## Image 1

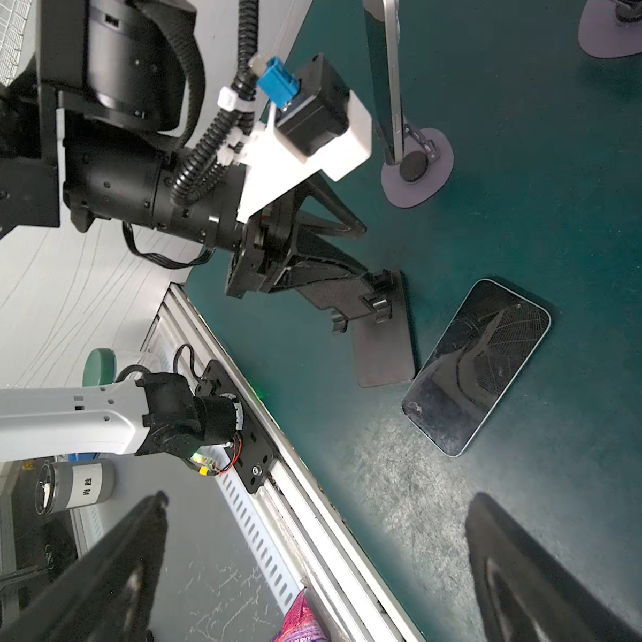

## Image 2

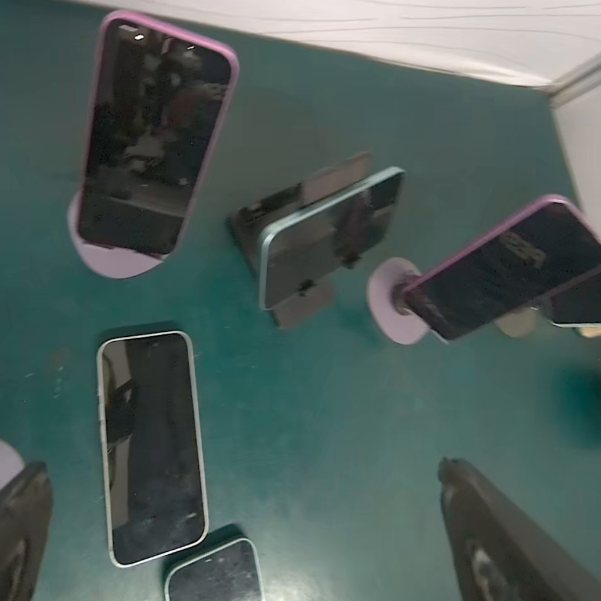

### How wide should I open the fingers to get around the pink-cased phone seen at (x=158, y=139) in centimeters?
7.0

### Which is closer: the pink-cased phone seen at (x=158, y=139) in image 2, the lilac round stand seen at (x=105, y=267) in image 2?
pink-cased phone

